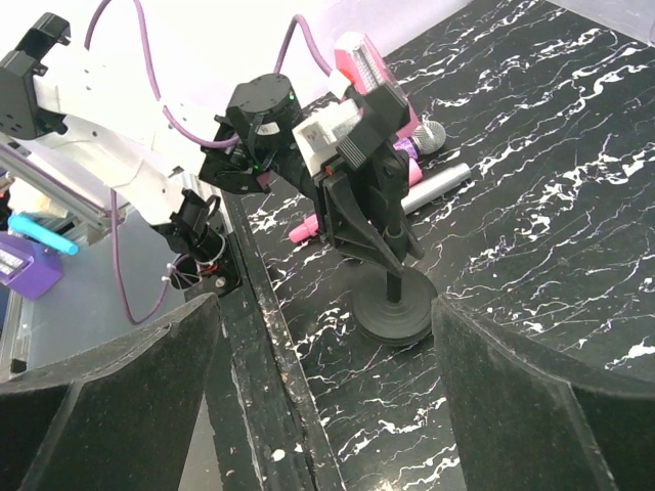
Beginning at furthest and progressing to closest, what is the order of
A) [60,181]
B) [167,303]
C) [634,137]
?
[60,181] → [167,303] → [634,137]

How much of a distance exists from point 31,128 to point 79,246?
1.929ft

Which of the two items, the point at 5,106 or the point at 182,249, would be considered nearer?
the point at 5,106

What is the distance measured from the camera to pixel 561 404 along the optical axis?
0.066 meters

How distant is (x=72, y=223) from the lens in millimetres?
1007

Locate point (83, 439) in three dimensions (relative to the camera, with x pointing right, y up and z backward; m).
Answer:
(-0.041, -0.032, -0.067)

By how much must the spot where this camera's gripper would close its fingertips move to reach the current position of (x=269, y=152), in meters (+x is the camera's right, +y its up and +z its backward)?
(-0.061, 0.123, -0.281)

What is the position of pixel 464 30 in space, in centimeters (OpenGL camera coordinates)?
(27.7, 44.7, -80.9)

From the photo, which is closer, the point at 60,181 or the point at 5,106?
the point at 5,106

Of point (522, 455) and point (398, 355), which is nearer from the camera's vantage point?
point (522, 455)

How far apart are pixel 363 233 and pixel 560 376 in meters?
0.315

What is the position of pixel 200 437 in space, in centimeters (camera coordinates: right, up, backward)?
(-18.1, -26.6, -56.5)

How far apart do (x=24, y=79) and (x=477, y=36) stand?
0.755 metres

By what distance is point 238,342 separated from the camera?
2.056 feet

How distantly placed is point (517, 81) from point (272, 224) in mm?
492

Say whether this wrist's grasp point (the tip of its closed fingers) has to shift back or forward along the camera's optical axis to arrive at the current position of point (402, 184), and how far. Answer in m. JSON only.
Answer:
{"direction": "forward", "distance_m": 0.181}

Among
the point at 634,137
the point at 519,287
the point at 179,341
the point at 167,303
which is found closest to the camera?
the point at 179,341

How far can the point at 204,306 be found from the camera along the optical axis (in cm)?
13.1

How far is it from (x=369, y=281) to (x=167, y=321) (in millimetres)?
431

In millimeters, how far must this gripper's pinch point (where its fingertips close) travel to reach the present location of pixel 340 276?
467

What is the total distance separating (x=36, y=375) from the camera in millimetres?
75

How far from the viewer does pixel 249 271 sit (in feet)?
2.286

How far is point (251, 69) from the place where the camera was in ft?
2.734

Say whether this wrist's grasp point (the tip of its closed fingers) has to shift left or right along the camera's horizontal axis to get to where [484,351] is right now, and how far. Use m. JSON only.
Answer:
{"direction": "right", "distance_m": 0.040}

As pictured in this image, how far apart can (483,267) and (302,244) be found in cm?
29.0

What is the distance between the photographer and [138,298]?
767 millimetres

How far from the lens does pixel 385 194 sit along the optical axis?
1.148 feet
